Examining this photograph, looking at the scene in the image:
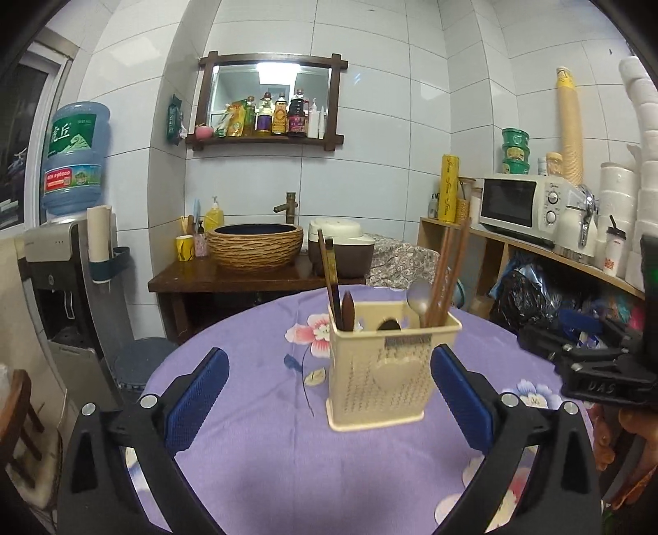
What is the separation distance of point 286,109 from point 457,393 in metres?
1.23

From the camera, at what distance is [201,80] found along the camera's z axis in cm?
87.1

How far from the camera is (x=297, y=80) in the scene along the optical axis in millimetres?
998

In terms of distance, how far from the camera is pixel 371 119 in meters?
1.14

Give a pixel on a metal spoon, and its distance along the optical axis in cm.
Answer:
(418, 296), 28.1 cm

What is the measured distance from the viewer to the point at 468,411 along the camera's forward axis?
7.1 cm

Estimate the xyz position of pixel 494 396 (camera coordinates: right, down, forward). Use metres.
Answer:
(0.057, 0.042, 0.066)

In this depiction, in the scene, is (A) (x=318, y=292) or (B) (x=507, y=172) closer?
(A) (x=318, y=292)

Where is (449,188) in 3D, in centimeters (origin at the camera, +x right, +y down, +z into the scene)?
(60.5, -44.5, 112.3)

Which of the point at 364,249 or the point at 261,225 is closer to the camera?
the point at 364,249

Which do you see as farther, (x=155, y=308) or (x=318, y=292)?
(x=155, y=308)

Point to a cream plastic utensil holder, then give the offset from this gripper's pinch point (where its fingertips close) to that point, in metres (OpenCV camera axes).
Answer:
[392,366], offset (0.066, 0.059, 0.116)

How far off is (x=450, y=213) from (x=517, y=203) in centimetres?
40.4

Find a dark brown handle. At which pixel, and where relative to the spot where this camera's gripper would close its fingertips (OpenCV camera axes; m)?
(348,310), offset (0.021, 0.003, 0.149)

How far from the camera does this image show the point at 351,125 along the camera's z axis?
44.55 inches

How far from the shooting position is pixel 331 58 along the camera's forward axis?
0.94 m

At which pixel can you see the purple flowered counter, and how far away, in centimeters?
[255,431], 26.2 centimeters

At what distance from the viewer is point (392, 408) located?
10.89 inches

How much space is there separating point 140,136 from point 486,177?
1.44 meters

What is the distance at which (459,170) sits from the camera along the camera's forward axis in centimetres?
121.9

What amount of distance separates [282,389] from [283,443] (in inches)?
3.86
